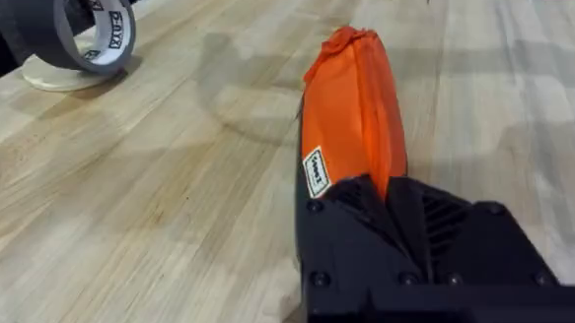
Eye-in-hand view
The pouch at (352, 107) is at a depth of 232 mm.
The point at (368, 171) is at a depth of 209 mm.
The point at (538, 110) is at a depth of 393 mm.
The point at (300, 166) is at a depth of 285 mm.
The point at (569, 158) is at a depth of 338 mm.
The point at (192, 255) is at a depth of 249 mm.
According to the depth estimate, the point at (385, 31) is 519 mm from the camera.
